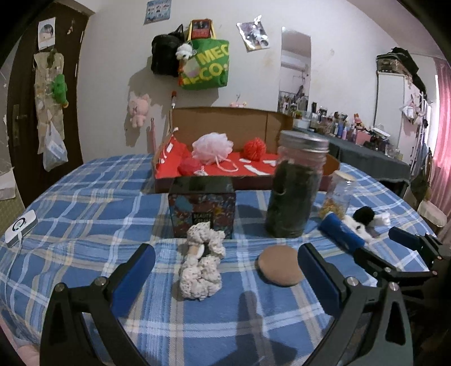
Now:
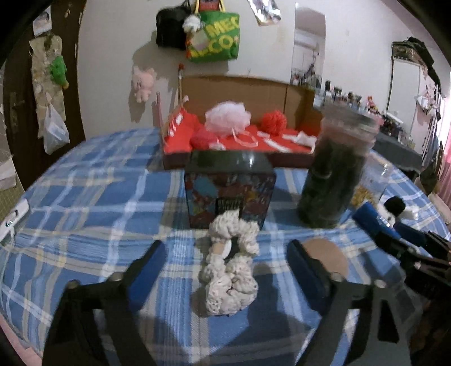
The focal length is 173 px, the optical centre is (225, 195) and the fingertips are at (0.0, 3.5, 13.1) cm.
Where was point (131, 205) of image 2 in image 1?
[128, 219]
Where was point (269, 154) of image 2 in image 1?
[240, 178]
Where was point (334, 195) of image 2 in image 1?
[292, 209]
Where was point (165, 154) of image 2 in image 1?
[156, 180]
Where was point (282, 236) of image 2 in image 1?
[246, 243]
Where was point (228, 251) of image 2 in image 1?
[201, 253]
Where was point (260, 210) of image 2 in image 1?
[228, 222]
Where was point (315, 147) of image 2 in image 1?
[275, 170]
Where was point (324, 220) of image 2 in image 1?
[286, 230]
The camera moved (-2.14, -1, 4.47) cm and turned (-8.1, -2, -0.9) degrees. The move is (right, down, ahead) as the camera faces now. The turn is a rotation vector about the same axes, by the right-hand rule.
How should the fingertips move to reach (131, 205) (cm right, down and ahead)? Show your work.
Match in image 1: (128, 219)
Lens distortion: too large to triangulate
Estimated depth ≈ 17.7 cm
Right of the camera ≈ -10.8 cm
Down from the camera ≈ 1.1 cm
From the fingertips = (right, down, depth) - fingertips = (-10.8, 1.1, 17.7) - (0.0, 3.5, 13.1) = (-10.8, -2.4, 4.6) cm
Between the fingers? no
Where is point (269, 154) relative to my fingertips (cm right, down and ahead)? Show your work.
Match in image 1: (240, 178)
Lens distortion: too large to triangulate
Estimated depth ≈ 21.9 cm
Right of the camera ≈ 5.7 cm
Down from the camera ≈ -5.3 cm
From the fingertips = (right, down, depth) - fingertips = (5.7, -5.3, 21.9) - (0.0, 3.5, 13.1) = (5.7, -8.8, 8.8) cm
Between the fingers? no
